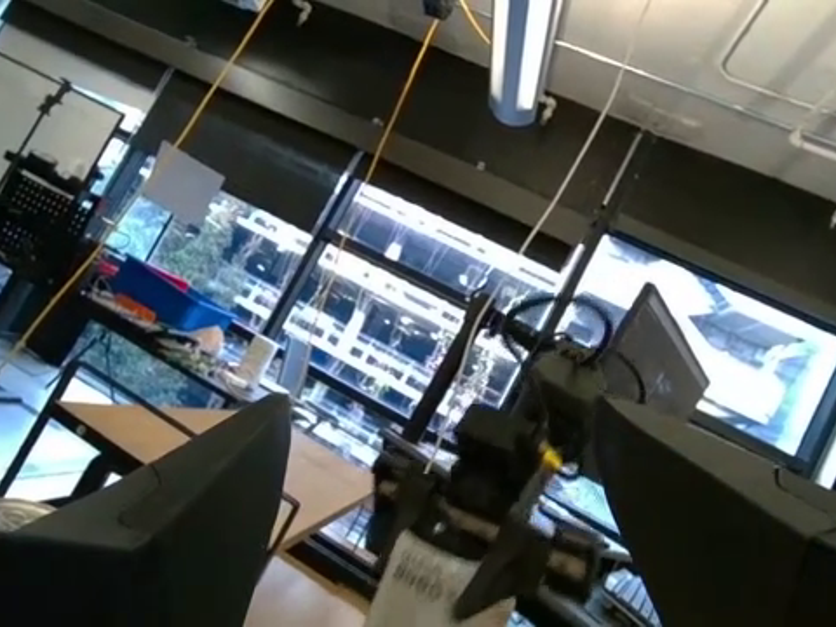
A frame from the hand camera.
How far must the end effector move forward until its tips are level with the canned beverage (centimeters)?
14.0
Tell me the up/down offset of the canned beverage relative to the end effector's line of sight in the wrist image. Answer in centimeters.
down 13.9
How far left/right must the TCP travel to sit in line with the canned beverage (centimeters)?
left 20.9
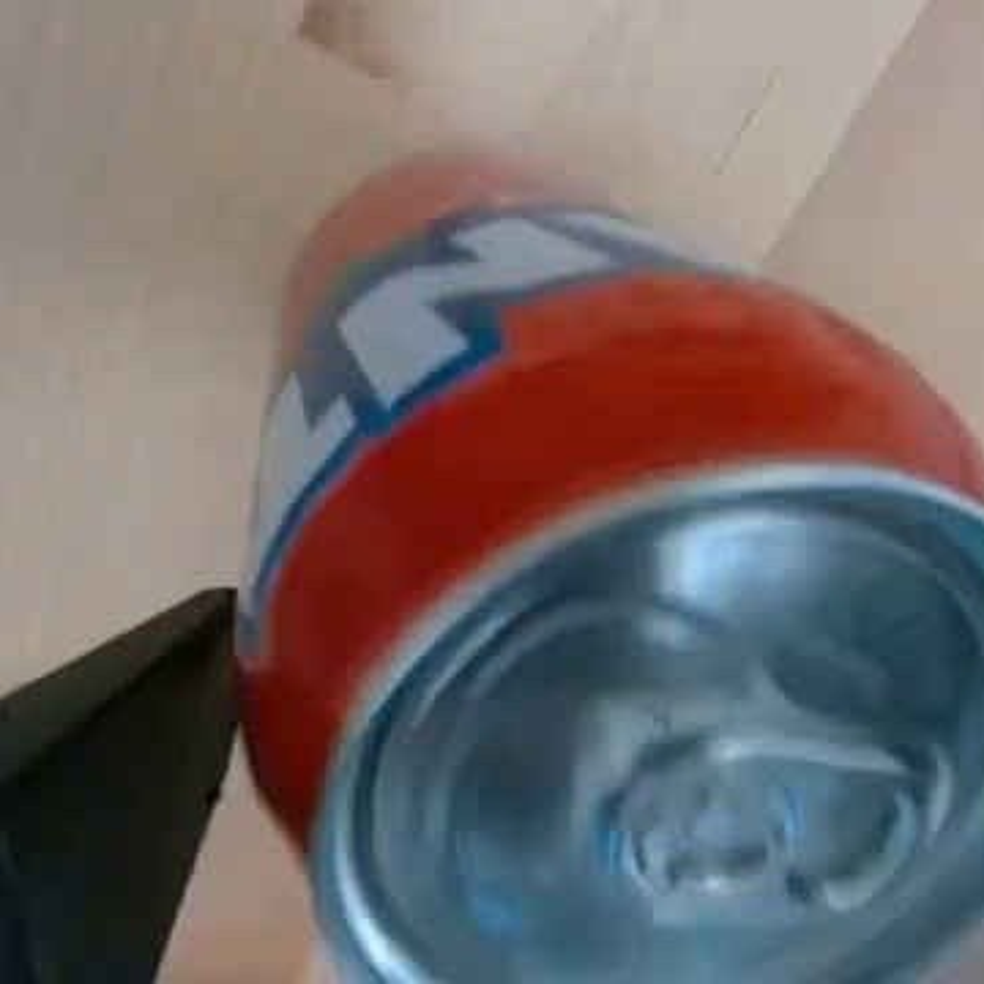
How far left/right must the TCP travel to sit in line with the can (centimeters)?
right 0.4
